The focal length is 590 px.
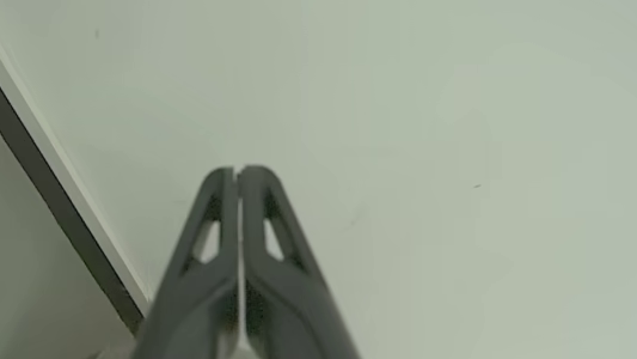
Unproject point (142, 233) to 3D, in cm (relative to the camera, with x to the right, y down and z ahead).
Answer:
(-26.6, 8.4, 86.6)

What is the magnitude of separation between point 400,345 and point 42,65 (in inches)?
28.35

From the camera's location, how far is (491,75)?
27.80 inches

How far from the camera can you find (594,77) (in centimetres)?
70.9

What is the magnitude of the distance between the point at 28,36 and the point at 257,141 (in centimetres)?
31.6

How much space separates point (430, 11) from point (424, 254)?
0.377 m

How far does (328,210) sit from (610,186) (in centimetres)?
35.9

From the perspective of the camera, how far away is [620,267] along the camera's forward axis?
90.5 centimetres

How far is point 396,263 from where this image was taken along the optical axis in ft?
2.958

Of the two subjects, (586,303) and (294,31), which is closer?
(294,31)

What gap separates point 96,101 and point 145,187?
0.151 metres

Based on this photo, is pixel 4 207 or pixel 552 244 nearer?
pixel 4 207

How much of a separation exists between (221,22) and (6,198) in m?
0.379

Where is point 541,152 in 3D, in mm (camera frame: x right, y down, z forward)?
(274, -35, 776)

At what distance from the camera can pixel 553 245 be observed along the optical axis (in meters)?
0.879

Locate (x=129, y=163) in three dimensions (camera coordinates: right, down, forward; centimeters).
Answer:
(-26.0, -2.1, 78.1)

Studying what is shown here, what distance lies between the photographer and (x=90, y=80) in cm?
69.7

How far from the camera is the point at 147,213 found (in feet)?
2.755

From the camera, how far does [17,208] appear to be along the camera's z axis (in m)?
0.755

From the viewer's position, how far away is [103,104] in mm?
719

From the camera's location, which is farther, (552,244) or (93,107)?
(552,244)
